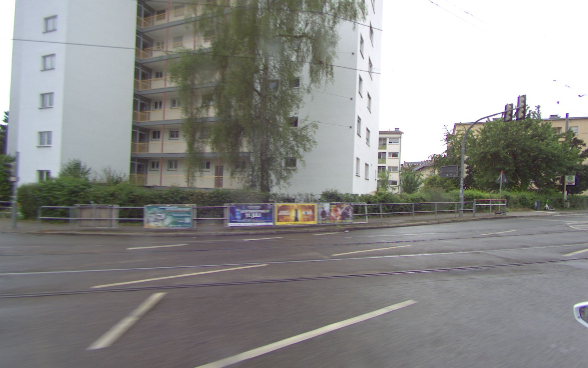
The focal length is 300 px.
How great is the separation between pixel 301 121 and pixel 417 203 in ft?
30.8

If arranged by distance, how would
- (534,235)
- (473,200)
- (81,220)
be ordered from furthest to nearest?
(473,200) > (81,220) > (534,235)

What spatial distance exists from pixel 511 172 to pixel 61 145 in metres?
43.3

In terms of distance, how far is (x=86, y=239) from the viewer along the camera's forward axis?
30.4 ft

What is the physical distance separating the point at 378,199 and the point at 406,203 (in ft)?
8.48

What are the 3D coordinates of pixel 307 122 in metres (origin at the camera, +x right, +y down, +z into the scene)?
(0.76, -4.30, 21.11)

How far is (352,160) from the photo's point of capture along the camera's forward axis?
20.0 meters

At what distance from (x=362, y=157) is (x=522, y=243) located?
15744 mm

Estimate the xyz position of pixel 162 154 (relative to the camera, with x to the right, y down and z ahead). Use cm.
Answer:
(-1244, -281, 2800)

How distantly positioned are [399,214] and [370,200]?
320 centimetres

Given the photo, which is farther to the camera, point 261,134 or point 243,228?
point 261,134

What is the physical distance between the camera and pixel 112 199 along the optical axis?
14375 mm

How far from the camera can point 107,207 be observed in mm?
12355

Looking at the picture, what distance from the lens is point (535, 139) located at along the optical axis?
31.2 metres

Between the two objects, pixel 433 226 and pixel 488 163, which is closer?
pixel 433 226

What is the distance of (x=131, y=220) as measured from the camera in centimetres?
1386

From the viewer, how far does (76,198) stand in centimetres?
1490

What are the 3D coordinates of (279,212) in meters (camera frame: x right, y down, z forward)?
(-0.71, 1.06, 12.72)

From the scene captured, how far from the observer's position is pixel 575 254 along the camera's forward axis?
7.05 meters

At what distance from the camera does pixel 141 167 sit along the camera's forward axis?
2892cm

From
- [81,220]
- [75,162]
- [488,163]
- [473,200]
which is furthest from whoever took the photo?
[488,163]

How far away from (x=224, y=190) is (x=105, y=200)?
5.86 metres

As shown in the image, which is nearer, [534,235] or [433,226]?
[534,235]
